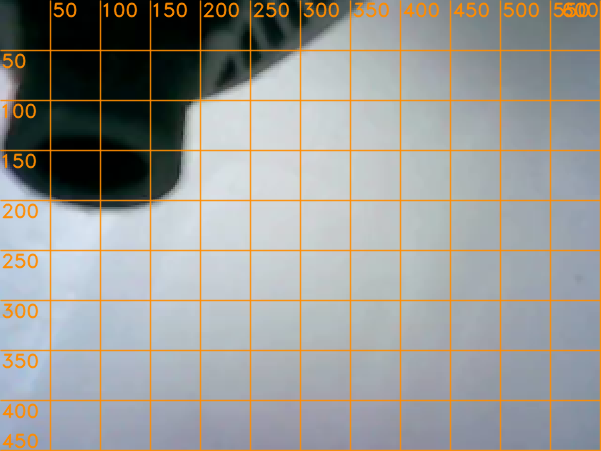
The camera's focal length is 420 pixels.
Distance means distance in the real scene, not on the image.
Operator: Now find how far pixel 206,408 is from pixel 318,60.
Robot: About 19.7 centimeters
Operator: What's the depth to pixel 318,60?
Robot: About 22.3 centimeters
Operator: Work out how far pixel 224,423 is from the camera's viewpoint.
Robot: About 23.4 centimeters
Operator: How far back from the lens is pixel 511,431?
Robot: About 25.3 centimeters
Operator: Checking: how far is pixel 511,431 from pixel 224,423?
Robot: About 16.8 centimeters
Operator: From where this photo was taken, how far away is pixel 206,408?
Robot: About 23.2 centimeters
